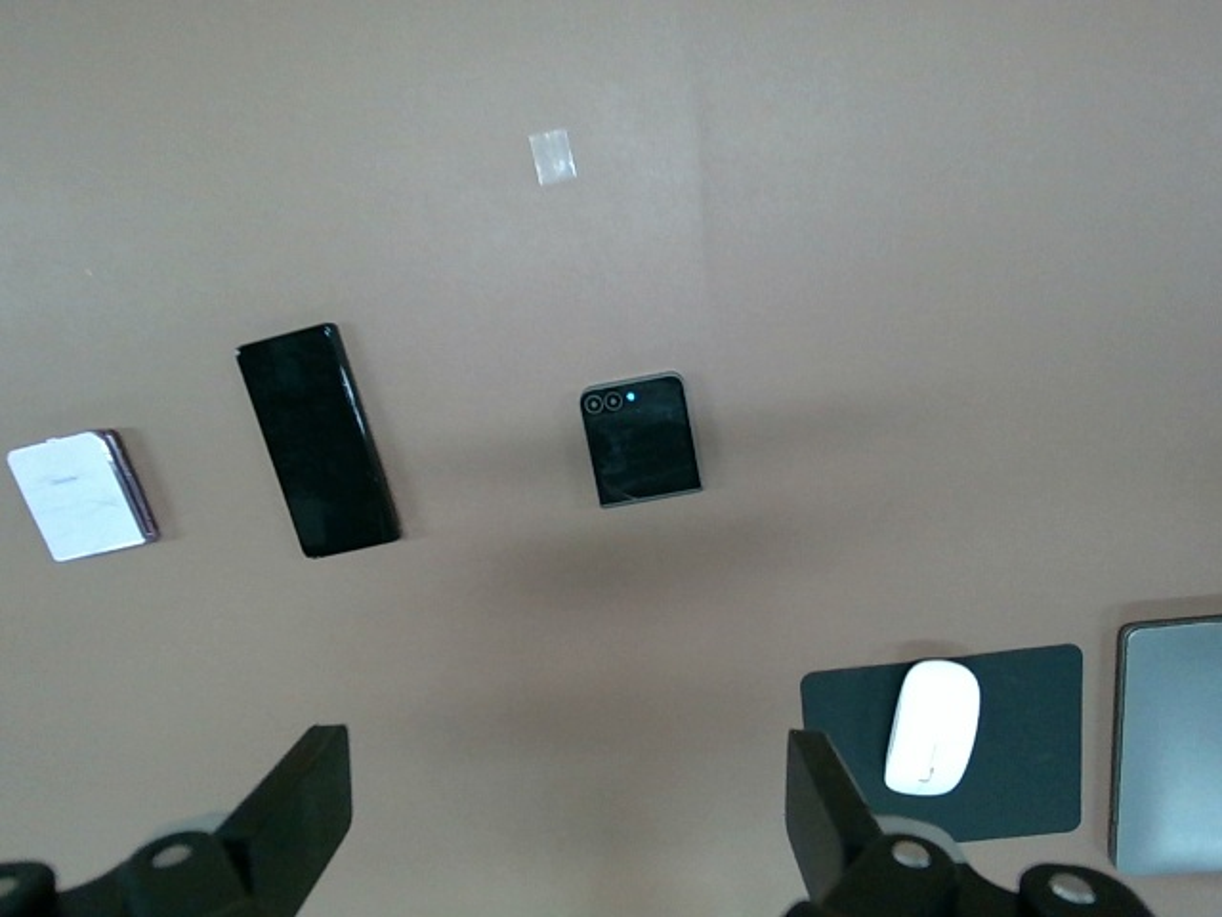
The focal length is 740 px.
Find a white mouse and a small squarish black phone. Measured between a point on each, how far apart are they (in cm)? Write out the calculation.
White mouse: at (932, 728), depth ≈ 53.0 cm
Small squarish black phone: at (638, 442), depth ≈ 50.4 cm
Difference across the image ≈ 29.6 cm
Depth difference = 53.0 − 50.4 = 2.6 cm
Total distance = √(difference across the image² + depth difference²) = √(29.6² + 2.6²) = 29.7 cm
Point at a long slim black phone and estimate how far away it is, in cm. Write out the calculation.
Location: (317, 438)
Edges: (284, 334), (356, 550)
Size in the image = √((356 − 284)² + (550 − 334)²) = 228 px
Actual size ≈ 15.6 cm
Depth = focal length × actual size / size in the image = 740 × 15.6 / 228 = 50.6 cm
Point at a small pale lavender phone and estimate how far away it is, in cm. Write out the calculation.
Location: (79, 497)
Edges: (60, 438), (104, 552)
Size in the image = √((104 − 60)² + (552 − 438)²) = 122 px
Actual size ≈ 8.5 cm
Depth = focal length × actual size / size in the image = 740 × 8.5 / 122 = 51.6 cm
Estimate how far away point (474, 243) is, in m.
0.481
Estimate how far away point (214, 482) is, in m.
0.528
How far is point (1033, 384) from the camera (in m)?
0.490
